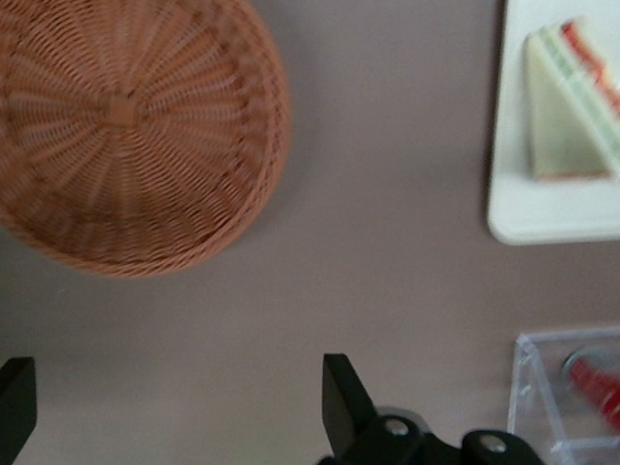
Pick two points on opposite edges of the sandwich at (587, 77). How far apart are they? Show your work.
True size ~ 13.9 cm
Opposite edges: (584, 23), (595, 177)
Size in pixels = sqrt((595 - 584)**2 + (177 - 23)**2) = 154 px
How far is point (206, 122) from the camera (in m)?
0.46
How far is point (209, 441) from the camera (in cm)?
58.8
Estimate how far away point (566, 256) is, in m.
0.51
